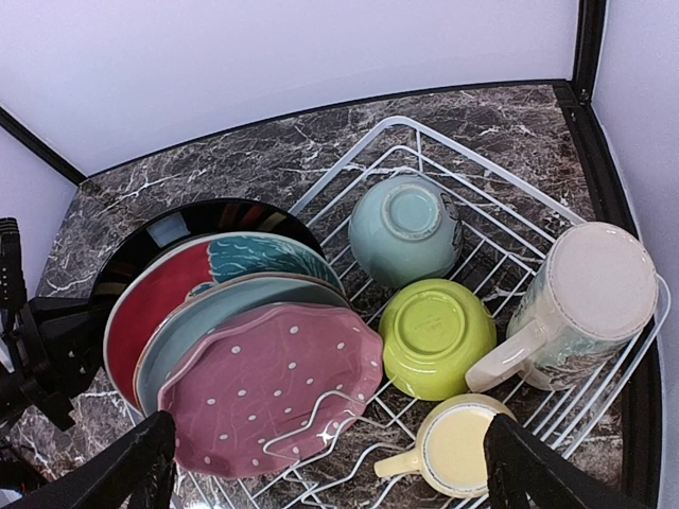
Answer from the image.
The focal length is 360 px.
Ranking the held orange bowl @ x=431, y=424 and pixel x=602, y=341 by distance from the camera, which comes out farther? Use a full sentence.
No held orange bowl in view, so I can't say.
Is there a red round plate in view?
yes
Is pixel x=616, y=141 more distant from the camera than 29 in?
no
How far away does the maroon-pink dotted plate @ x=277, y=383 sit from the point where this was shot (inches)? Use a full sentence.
In camera coordinates, the maroon-pink dotted plate @ x=277, y=383 has a depth of 10.4 in.
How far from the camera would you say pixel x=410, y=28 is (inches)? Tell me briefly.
The scene depth at pixel x=410, y=28 is 17.1 in.
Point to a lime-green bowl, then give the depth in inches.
x=435, y=339, 10.9 in
